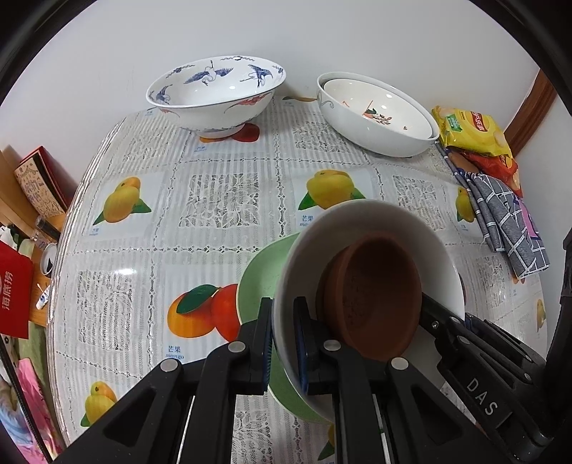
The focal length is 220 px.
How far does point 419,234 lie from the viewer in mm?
121

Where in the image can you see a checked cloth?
[508,221]

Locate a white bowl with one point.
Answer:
(361, 221)

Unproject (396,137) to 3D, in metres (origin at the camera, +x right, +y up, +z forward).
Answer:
(0.134, 0.130, 0.209)

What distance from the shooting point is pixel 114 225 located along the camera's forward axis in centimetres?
19.4

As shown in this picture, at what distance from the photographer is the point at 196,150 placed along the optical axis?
0.812 feet

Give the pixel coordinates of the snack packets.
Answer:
(472, 132)

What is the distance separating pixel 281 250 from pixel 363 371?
113 millimetres

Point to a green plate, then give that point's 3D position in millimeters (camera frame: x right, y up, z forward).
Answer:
[261, 275], at (-15, -19, 156)

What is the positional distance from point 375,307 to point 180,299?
6.08 inches

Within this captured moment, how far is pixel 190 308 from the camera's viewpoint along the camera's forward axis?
0.172 metres

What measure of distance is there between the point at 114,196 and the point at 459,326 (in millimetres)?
348

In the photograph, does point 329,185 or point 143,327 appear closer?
point 143,327

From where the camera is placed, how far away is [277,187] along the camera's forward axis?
0.751 feet

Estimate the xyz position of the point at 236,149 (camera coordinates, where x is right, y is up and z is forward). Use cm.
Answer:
(-5.8, 12.4, 25.1)

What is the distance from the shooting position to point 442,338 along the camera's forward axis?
95mm

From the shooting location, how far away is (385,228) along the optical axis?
12.7 cm

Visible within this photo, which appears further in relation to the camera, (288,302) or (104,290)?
(104,290)

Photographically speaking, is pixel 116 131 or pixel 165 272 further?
pixel 116 131

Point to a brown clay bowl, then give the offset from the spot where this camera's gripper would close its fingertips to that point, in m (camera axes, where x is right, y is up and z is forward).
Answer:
[375, 296], offset (0.058, 0.005, -0.006)

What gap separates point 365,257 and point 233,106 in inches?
7.53

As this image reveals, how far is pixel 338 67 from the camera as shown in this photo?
0.900 feet

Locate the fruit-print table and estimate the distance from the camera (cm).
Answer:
(222, 200), 21.7 cm
